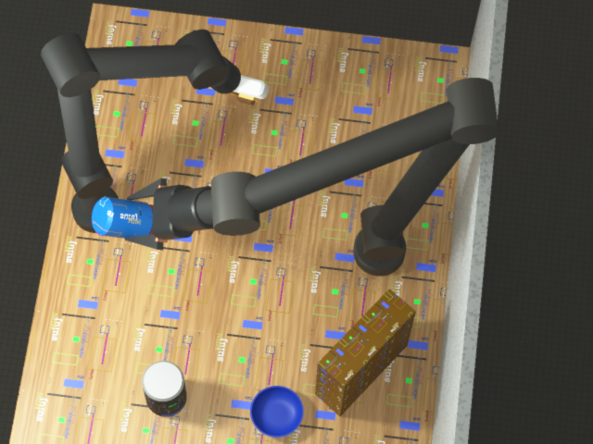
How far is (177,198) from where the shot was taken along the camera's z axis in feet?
9.26

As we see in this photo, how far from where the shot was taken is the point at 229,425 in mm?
3119

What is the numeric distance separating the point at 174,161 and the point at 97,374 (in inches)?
17.30

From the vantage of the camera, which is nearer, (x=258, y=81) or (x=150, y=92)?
(x=258, y=81)

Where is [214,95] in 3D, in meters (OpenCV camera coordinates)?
(-0.158, -0.244, 3.358)

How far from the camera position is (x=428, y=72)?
3383mm

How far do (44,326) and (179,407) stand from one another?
30.1 cm

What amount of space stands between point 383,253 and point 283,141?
337mm

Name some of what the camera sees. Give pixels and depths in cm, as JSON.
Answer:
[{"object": "bowl", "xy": [276, 411], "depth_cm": 312.6}, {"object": "box", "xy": [364, 352], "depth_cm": 296.7}]

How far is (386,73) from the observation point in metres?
3.38

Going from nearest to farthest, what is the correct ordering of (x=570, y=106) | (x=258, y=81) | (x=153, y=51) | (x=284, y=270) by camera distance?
(x=153, y=51)
(x=258, y=81)
(x=284, y=270)
(x=570, y=106)

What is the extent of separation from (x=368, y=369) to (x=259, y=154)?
0.52m

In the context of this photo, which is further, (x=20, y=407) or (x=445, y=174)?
(x=20, y=407)

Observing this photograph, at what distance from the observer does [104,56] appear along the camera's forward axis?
2.73 m

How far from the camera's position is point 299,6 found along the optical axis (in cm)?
423.2

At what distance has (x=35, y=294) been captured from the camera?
395.2cm

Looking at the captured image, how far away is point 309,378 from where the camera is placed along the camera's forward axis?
3.15 meters

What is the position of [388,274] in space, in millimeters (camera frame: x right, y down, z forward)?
(170, 97, 3222)
